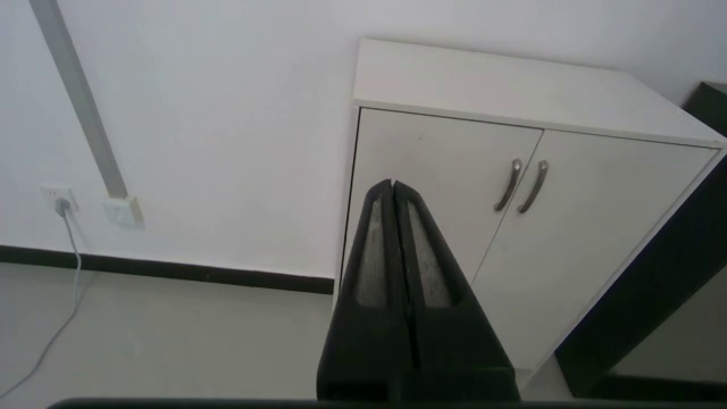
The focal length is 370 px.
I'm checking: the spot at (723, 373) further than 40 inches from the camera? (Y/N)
N
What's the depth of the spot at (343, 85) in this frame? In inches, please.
18.6 inches
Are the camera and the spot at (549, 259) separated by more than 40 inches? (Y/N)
N
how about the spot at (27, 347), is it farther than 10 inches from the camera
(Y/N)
Y
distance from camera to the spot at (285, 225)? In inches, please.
24.5 inches
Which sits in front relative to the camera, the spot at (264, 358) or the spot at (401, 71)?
the spot at (401, 71)
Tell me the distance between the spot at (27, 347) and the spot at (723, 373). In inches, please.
44.2 inches
